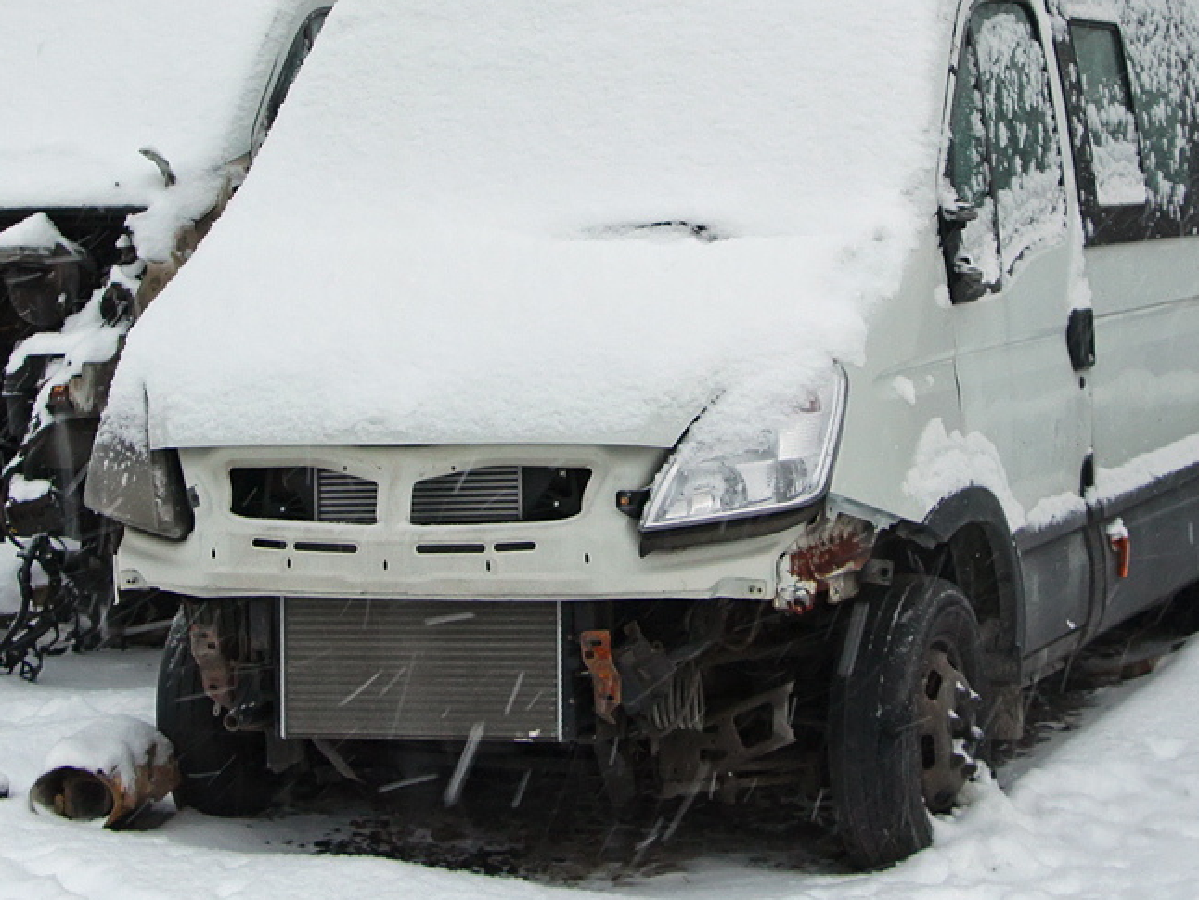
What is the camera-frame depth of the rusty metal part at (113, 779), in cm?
579.7
